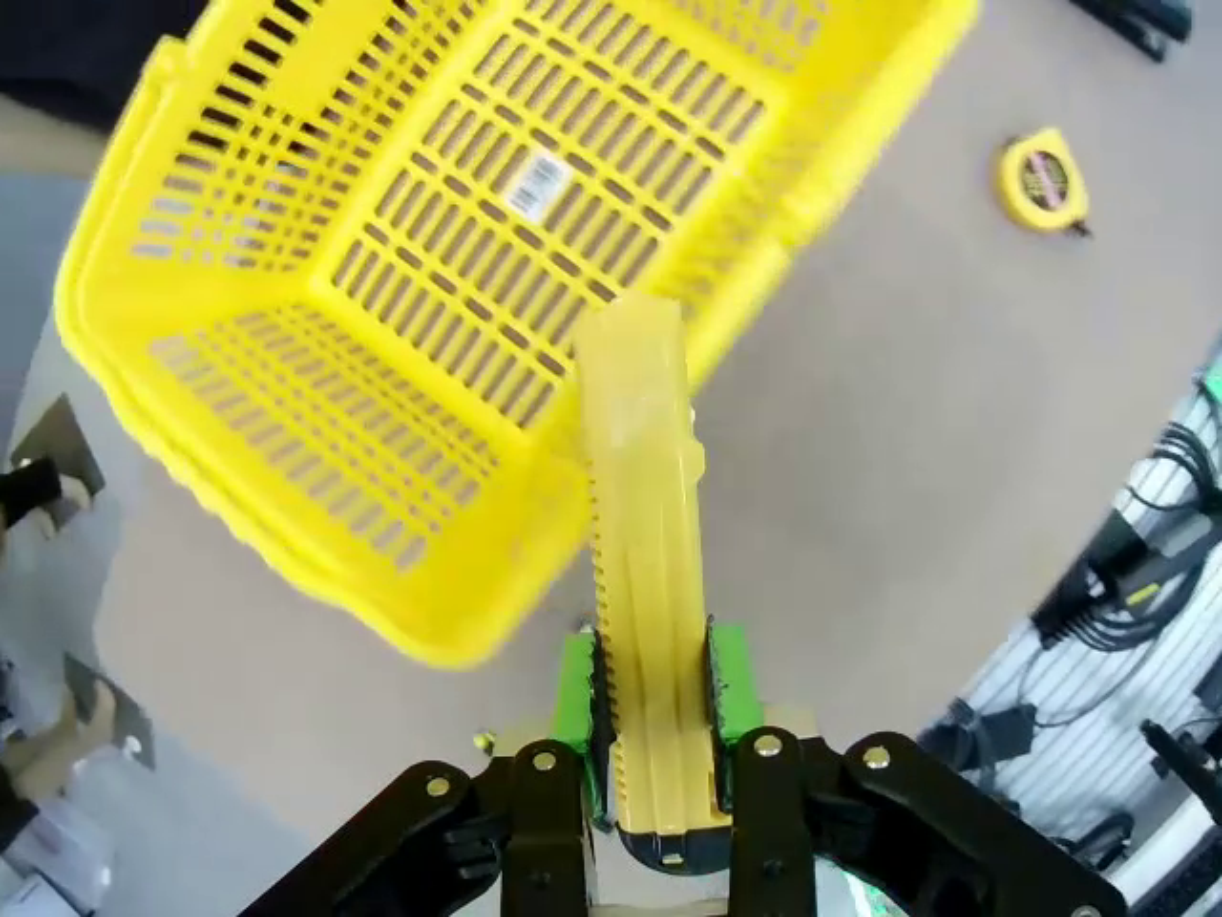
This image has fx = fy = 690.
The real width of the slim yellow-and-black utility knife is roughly 0.02 m.
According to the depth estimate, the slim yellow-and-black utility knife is 0.13 m from the camera.
